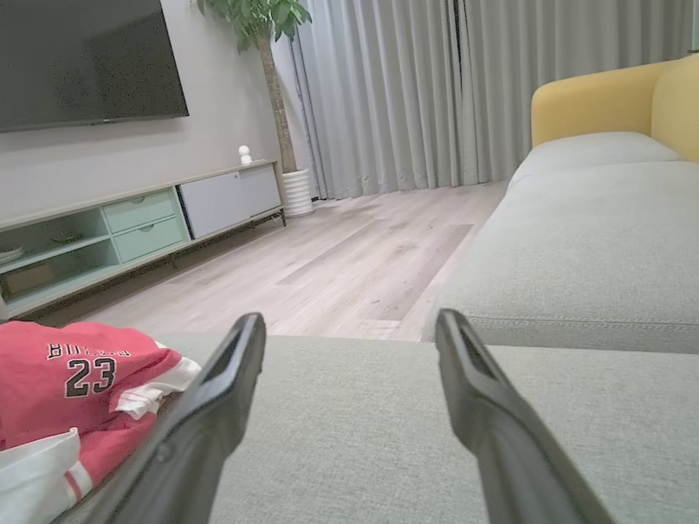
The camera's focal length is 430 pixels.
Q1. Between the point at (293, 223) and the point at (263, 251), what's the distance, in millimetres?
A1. The distance is about 710 millimetres.

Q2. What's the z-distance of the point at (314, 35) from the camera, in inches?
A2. 147.6 inches.

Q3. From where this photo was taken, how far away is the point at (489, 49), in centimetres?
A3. About 324.0 centimetres.

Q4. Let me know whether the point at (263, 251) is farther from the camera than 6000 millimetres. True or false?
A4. false

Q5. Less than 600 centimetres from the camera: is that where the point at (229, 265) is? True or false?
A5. true

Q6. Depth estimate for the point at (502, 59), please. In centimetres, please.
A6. Somewhere near 322.1 centimetres.

